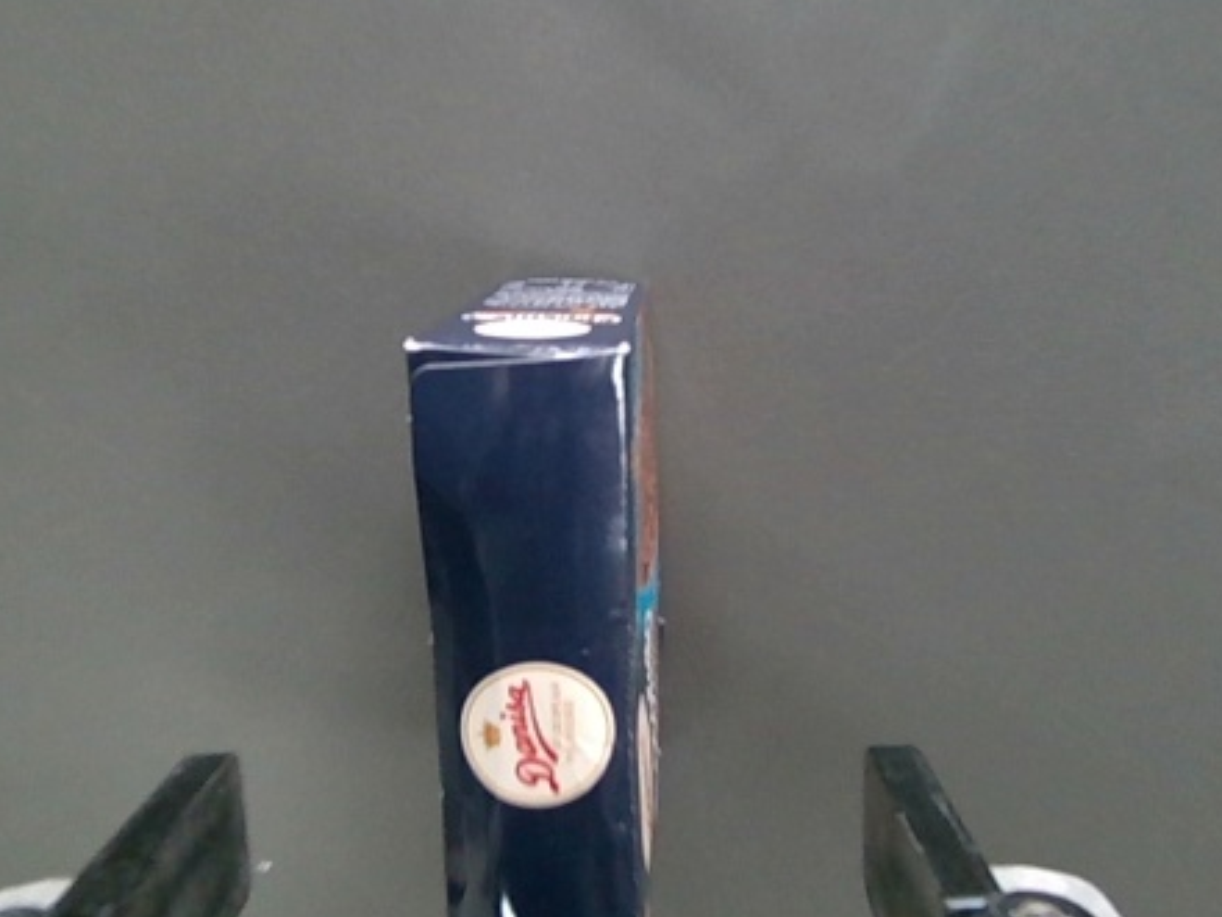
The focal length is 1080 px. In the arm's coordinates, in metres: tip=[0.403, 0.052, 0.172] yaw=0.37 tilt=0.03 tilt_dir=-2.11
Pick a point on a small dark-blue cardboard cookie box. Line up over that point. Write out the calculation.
Small dark-blue cardboard cookie box: pixel (540, 659)
Spot straight below the gripper: (559, 672)
Error right in the picture ≈ -0.003 m
Error up in the picture ≈ 0.002 m
Picture right, in the arm's axes = (cos(yaw), sin(yaw)) = (cos(0.37), sin(0.37)) = (0.932, 0.362)
Picture up, in the arm's axes = (-sin(yaw), cos(yaw)) = (-0.362, 0.932)
Move = error right × picture right + error up × picture up = -0.003 × (0.932, 0.362) + 0.002 × (-0.362, 0.932) = (-0.004, 0.001) m
Target = tip + move = (0.403, 0.052) + (-0.004, 0.001) = (0.399, 0.053) m
Length of the move = √((-0.004)² + 0.001²) = 0.004 m
Lined up already (within 0.02 m)? 0.004 < 0.02, so yes
